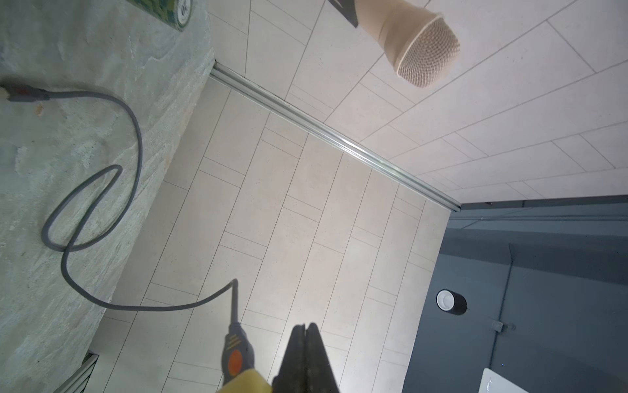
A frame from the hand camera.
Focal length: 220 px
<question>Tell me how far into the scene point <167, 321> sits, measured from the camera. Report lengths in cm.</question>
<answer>Roughly 55.2 centimeters.</answer>
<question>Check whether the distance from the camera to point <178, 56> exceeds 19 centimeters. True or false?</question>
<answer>True.</answer>
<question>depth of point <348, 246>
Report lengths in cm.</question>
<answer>Roughly 71.6 centimeters.</answer>
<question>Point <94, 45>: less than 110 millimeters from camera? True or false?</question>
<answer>False.</answer>
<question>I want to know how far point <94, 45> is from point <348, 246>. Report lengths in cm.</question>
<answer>Roughly 66.8 centimeters.</answer>
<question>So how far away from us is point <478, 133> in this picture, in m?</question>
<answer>Roughly 0.492 meters.</answer>
